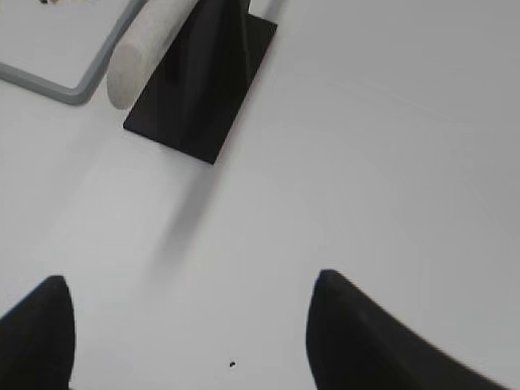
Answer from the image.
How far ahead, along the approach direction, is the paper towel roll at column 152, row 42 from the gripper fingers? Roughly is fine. Only counting the approach direction, the paper towel roll at column 152, row 42 is forward of the fingertip plane by 15 centimeters.
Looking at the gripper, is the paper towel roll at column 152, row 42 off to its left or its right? To bring the tool in line with the paper towel roll at column 152, row 42, nudge it left.
